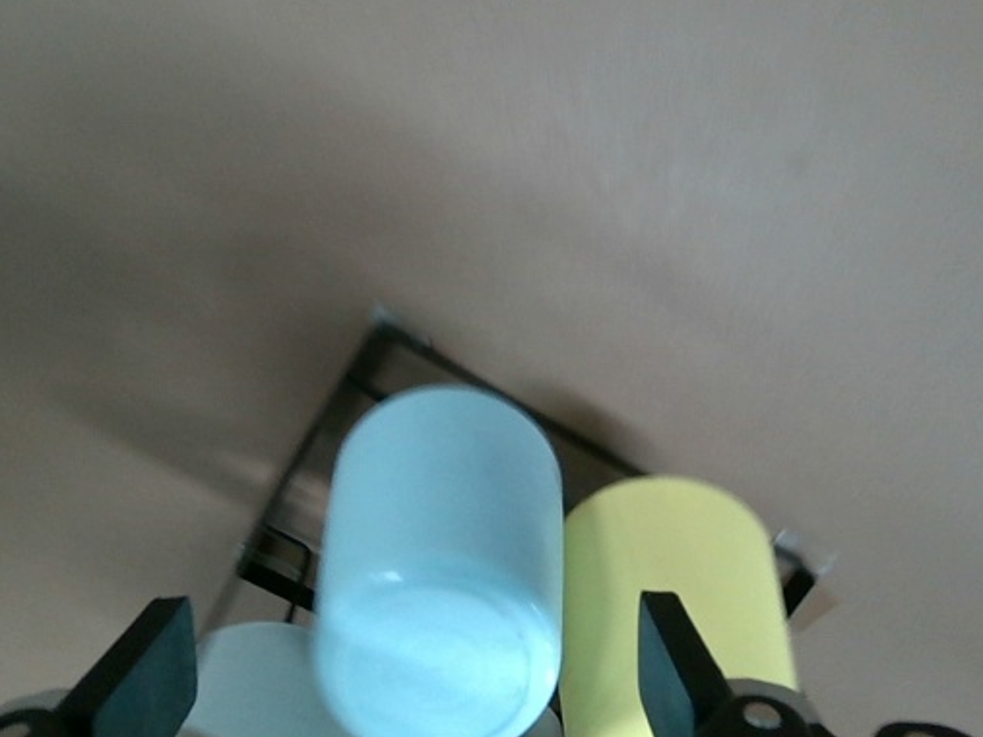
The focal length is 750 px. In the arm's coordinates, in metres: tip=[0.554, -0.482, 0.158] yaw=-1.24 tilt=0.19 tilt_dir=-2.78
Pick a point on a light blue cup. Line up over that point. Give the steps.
Light blue cup: pixel (437, 602)
Spot straight below the gripper: (424, 558)
Offset right in the picture ≈ 0.003 m
Offset up in the picture ≈ -0.010 m
Picture right, in the arm's axes = (cos(yaw), sin(yaw)) = (cos(-1.24), sin(-1.24)) = (0.325, -0.946)
Picture up, in the arm's axes = (-sin(yaw), cos(yaw)) = (0.946, 0.325)
Move = offset right × picture right + offset up × picture up = 0.003 × (0.325, -0.946) + (-0.010) × (0.946, 0.325) = (-0.008, -0.006) m
New position = tip + move = (0.554, -0.482) + (-0.008, -0.006) = (0.546, -0.488) m
Distance to move = √((-0.008)² + (-0.006)²) = 0.010 m
Already lined up (within 0.02 m)? 0.010 < 0.02, so yes
